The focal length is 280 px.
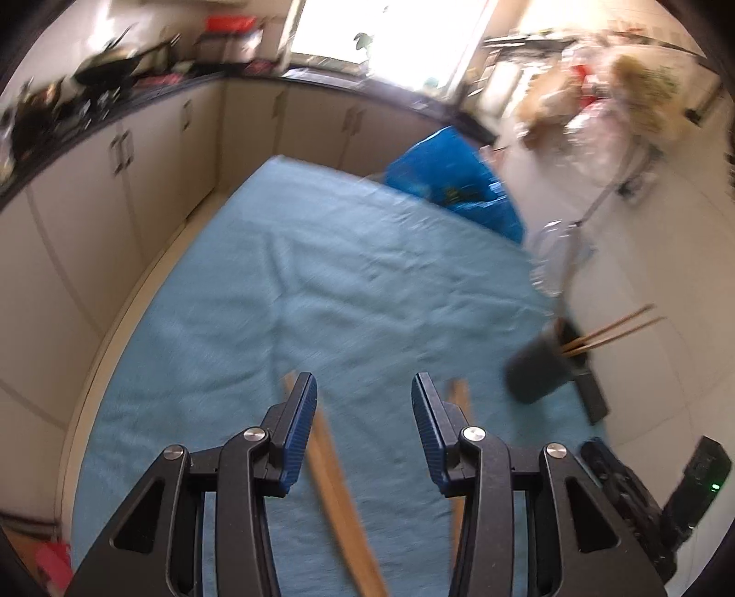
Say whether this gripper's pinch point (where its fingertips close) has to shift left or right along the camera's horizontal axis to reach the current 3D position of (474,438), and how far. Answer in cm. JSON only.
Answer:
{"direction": "right", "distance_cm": 3.3}

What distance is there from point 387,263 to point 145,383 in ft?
1.10

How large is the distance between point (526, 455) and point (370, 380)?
0.22 metres

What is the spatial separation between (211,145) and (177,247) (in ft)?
1.92

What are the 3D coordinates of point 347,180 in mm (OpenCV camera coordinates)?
(-34, -255, 524)

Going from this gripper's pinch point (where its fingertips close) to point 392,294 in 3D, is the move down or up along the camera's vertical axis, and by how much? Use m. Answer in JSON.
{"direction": "up", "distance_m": 0.052}

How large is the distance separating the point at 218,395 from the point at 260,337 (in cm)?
7.4

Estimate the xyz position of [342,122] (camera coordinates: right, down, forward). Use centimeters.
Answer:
(-10.9, -91.6, 118.1)

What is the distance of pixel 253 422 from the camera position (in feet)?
0.71

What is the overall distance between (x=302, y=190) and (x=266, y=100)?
1.11m

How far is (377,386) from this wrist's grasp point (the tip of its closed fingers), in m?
0.15

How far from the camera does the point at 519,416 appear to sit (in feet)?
1.00

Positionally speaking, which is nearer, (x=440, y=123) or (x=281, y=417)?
(x=281, y=417)

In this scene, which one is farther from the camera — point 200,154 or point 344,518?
point 200,154

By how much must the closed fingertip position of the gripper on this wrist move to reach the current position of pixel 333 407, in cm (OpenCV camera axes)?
(-2.9, 5.8, 12.0)

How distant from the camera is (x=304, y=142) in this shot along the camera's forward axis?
127.0 cm

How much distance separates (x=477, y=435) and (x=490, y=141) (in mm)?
1537

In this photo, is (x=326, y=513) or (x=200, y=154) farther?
(x=200, y=154)

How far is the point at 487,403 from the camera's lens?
0.30 meters

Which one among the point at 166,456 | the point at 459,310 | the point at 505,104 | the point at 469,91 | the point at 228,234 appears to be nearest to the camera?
the point at 166,456

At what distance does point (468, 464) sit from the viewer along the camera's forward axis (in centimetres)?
6.9

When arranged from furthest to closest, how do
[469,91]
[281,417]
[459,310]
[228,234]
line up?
[469,91] > [459,310] > [228,234] > [281,417]

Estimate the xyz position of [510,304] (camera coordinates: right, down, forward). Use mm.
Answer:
(250, -6, 442)

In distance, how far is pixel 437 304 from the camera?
38.0 cm

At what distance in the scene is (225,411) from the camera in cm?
21.3

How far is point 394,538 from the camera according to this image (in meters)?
0.18

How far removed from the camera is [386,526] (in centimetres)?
19.1
